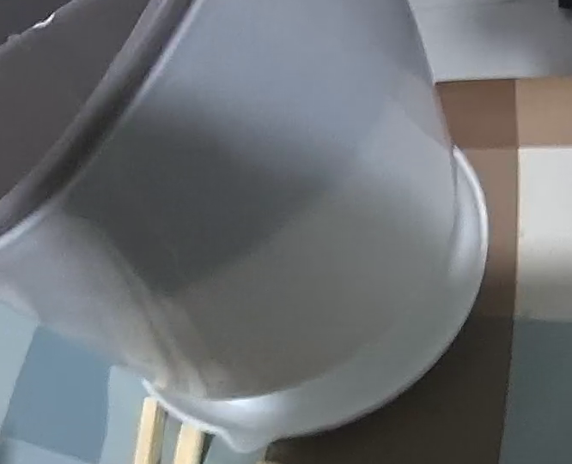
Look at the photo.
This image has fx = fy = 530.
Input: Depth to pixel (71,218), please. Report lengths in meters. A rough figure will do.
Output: 0.06 meters
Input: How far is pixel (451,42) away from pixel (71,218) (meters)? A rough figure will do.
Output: 0.92 meters
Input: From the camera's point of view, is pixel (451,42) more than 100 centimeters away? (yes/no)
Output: no
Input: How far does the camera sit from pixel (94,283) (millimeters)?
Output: 71 millimeters
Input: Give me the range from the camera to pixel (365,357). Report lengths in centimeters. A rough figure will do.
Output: 11 centimeters
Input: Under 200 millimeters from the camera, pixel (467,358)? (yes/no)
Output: yes
